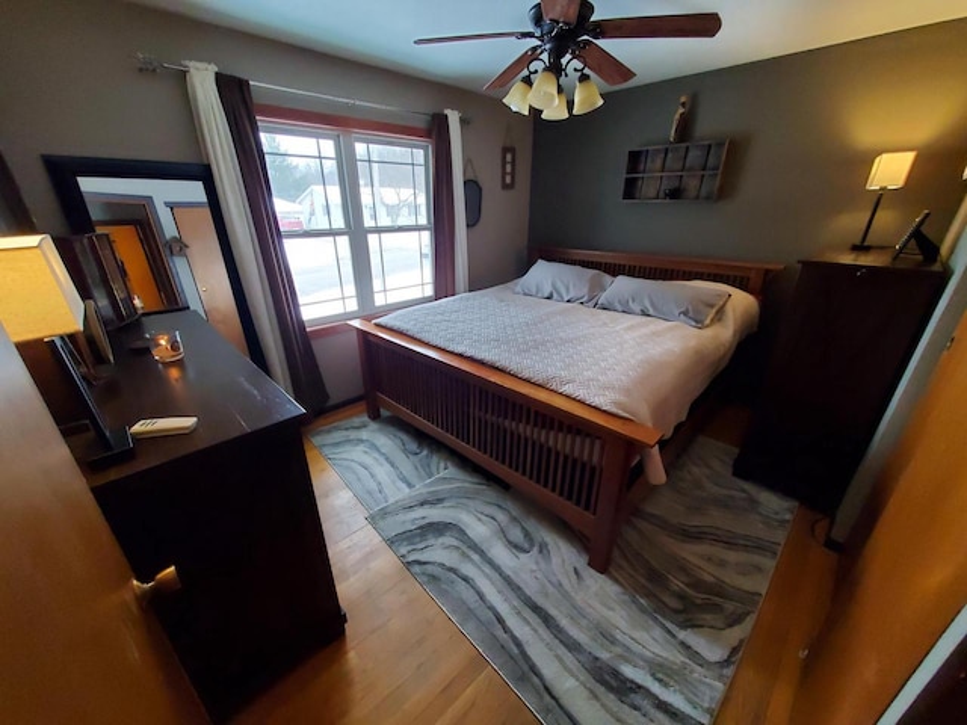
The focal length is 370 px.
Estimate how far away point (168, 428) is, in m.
0.946
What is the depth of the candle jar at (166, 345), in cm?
136.7
